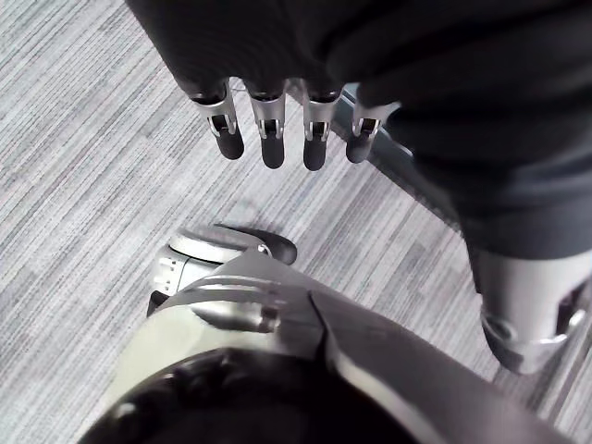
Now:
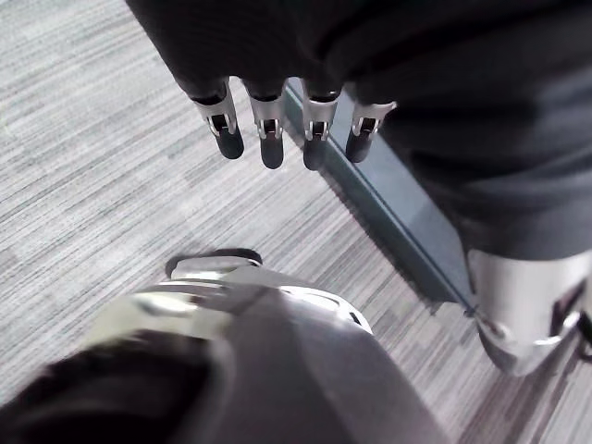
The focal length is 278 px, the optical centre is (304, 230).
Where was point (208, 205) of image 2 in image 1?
[202, 178]
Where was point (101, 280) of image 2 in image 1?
[120, 276]
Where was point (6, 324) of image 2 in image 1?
[47, 335]
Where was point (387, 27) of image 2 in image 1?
on the gripper
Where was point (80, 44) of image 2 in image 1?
[20, 36]
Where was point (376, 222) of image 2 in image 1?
[385, 153]
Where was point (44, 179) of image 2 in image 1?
[33, 191]
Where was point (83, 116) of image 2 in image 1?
[47, 114]
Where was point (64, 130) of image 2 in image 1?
[34, 136]
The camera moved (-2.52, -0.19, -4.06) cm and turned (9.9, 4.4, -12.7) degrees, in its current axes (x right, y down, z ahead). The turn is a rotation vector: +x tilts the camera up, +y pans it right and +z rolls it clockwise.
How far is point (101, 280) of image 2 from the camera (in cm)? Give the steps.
In image 1: (120, 276)
Lens distortion: small
Corrected for the turn = (120, 276) rotated by (-9.9, -4.4, 12.7) degrees = (69, 282)
Shift in x = 69 - 101 = -32 px
Pixels from centre = 69 - 304 = -235 px
Depth = (focal length × move right - pixels from centre × move ahead) / shift = (278 × (-2.52) - (-235) × (-4.06)) / (-32) = (-700.56 - 954.1) / (-32) = -1654.66 / (-32) = 51.7 cm
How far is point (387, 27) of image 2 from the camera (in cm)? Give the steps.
In image 1: it moves with the camera, so can't triangulate
Depth by eye ≈ 5.1 cm
